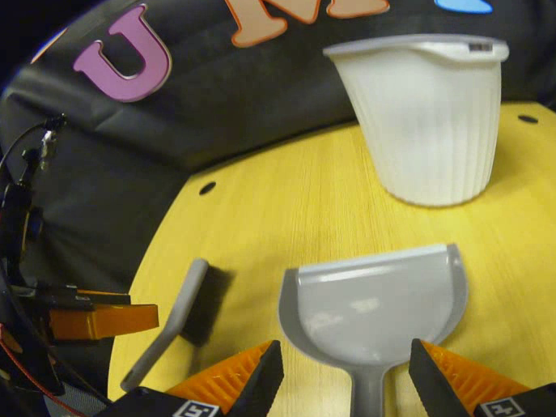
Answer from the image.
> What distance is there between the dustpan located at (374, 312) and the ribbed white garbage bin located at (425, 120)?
0.222 m
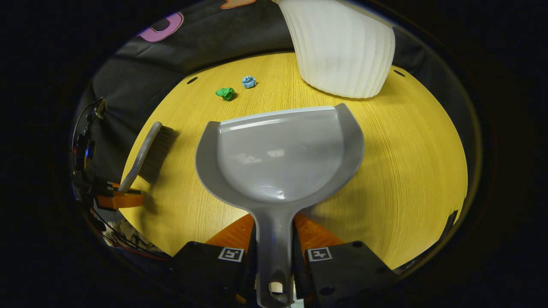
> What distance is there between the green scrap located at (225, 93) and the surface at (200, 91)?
0.160 m
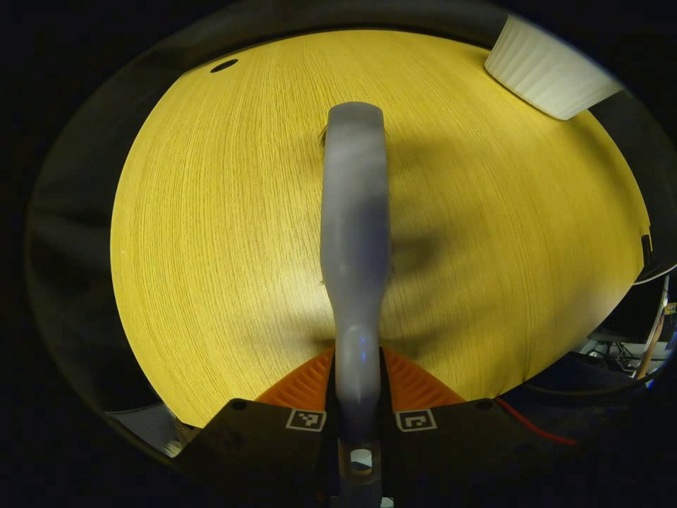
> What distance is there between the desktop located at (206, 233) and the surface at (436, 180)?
0.169 m
